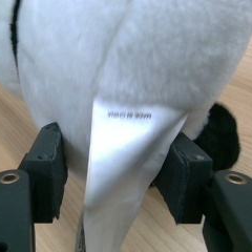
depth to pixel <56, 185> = 0.075 m.
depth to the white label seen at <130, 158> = 0.080 m.
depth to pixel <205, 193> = 0.075 m.
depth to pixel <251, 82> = 0.275 m.
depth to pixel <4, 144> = 0.250 m.
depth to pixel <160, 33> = 0.085 m.
